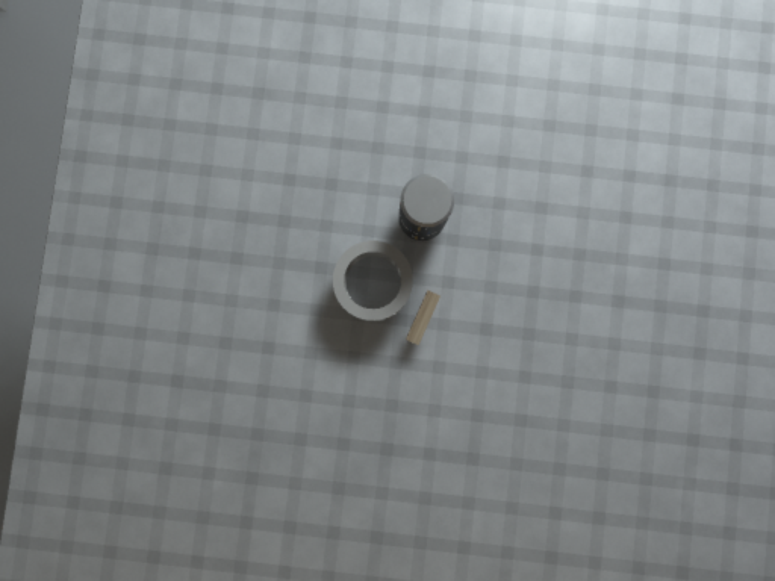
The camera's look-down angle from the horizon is 86°.
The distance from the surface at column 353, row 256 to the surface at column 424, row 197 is 132 millimeters.
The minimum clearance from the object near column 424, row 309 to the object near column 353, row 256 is 20 millimeters.
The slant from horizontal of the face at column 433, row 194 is 0°.
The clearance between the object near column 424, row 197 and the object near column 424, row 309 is 70 millimeters.
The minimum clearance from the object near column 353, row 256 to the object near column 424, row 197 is 28 millimeters.
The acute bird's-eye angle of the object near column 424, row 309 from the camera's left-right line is 66°.
